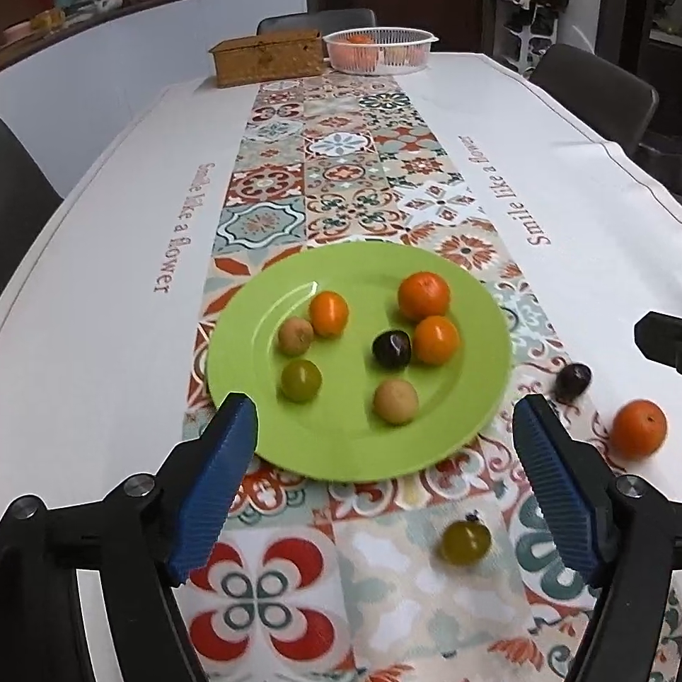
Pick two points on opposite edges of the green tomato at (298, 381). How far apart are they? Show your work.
Physical size ≈ 2.8 cm
Endpoints: (285, 395), (315, 365)
Size in pixels = √((315 − 285)² + (395 − 365)²) = 42 px
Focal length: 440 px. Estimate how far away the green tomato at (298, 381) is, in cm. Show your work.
Depth = focal length × physical size / size in pixels = 440 × 2.8 / 42 = 29.3 cm
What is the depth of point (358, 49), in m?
0.85
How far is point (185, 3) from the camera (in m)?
1.40
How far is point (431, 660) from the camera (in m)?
0.16
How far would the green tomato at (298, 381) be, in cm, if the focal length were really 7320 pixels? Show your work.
Depth = focal length × physical size / size in pixels = 7320 × 2.8 / 42 = 488.0 cm
